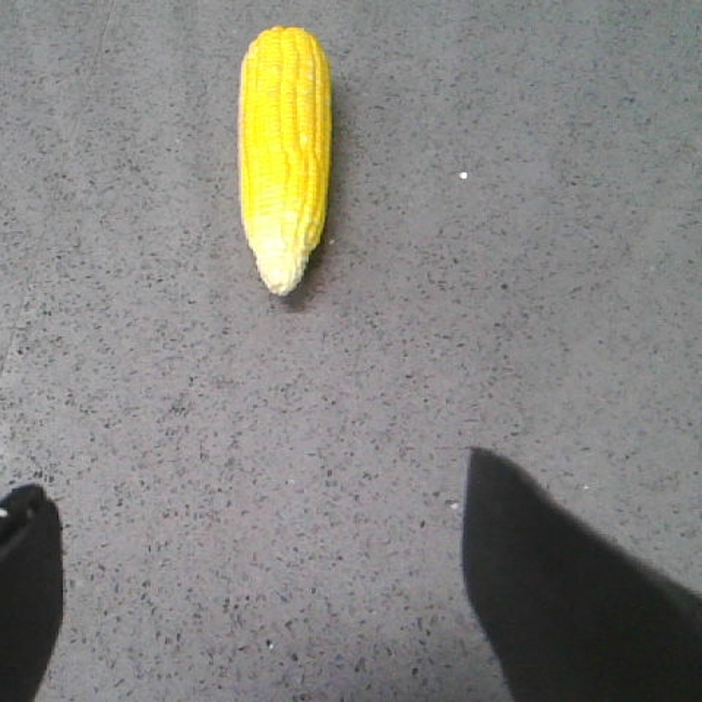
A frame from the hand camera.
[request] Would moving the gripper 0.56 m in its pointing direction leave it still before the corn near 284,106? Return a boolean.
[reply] false
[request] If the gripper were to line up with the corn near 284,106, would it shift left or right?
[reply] Pretty sure it's right.
